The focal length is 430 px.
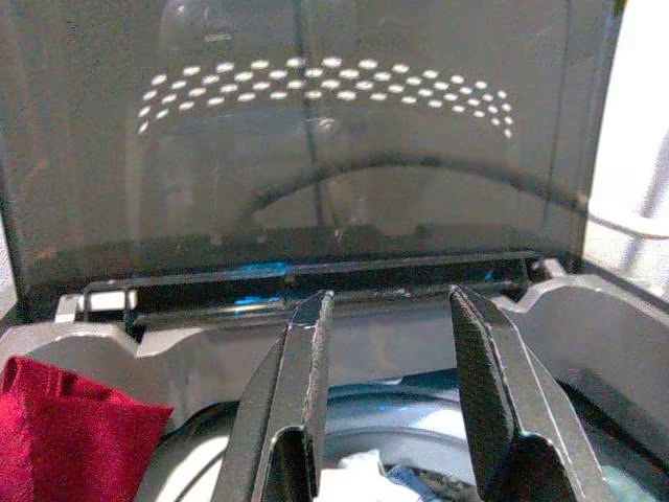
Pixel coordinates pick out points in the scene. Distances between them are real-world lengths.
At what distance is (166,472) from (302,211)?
216 mm

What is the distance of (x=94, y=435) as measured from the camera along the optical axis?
235mm

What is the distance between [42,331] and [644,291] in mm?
426

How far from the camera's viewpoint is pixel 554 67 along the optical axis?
33.3 centimetres

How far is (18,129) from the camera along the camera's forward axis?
0.259m

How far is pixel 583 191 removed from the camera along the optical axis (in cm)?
37.8

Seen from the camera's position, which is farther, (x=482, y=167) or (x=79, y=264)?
(x=482, y=167)

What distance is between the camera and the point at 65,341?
0.820ft

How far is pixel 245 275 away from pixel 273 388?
240 millimetres

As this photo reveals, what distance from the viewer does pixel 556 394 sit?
0.072 meters

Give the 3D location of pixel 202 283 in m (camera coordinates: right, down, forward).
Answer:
(-0.096, 0.024, 0.301)

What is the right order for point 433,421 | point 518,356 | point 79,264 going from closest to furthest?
point 518,356
point 79,264
point 433,421

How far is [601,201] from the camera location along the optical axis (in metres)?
0.388

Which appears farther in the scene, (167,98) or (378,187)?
(378,187)

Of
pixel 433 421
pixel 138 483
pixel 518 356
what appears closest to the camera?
pixel 518 356

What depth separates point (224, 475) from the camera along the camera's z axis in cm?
6.4

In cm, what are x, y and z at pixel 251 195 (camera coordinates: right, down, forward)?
(-6.3, -4.0, 31.4)

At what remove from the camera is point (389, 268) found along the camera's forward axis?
338 mm

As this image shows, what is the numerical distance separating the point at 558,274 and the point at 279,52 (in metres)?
0.286

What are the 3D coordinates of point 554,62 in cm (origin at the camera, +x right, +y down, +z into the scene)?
(17.0, -14.7, 33.2)

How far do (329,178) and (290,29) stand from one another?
104 millimetres

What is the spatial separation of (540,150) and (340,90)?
0.592 feet

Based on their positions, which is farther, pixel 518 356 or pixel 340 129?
pixel 340 129
